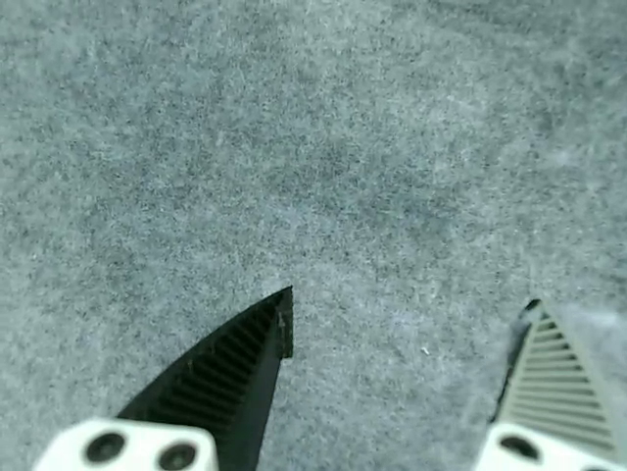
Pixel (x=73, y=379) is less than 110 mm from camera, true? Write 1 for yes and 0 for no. 0
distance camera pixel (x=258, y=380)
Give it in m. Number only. 0.098
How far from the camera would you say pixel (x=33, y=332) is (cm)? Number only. 18.8
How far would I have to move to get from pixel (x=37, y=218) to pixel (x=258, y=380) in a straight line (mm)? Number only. 139
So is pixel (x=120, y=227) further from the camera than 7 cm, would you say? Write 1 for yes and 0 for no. 1
